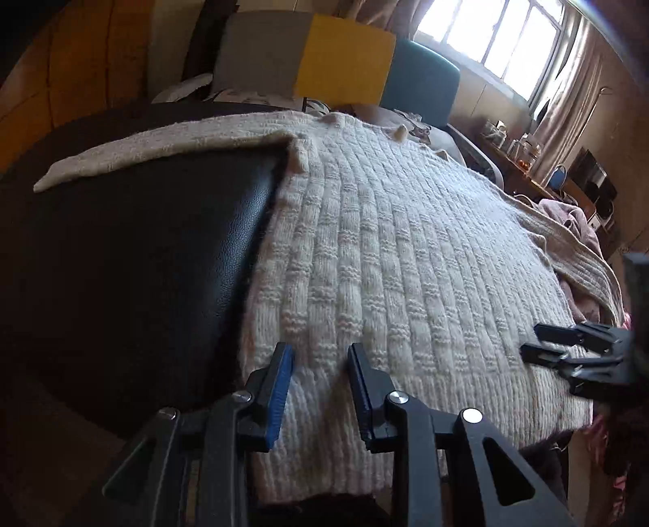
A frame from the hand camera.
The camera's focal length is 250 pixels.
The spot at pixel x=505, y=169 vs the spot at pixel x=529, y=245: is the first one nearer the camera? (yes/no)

no

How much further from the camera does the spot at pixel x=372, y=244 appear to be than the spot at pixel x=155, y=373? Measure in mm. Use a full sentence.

The distance from the camera to the spot at pixel x=372, y=244 exceeds that to the spot at pixel x=155, y=373 by 81 mm.

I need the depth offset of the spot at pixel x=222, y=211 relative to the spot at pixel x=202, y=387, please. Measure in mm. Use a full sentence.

The depth offset of the spot at pixel x=222, y=211 relative to the spot at pixel x=202, y=387 is 73 mm.

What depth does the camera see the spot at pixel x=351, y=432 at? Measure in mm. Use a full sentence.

The z-distance from the camera to the spot at pixel x=351, y=432 is 101 mm.

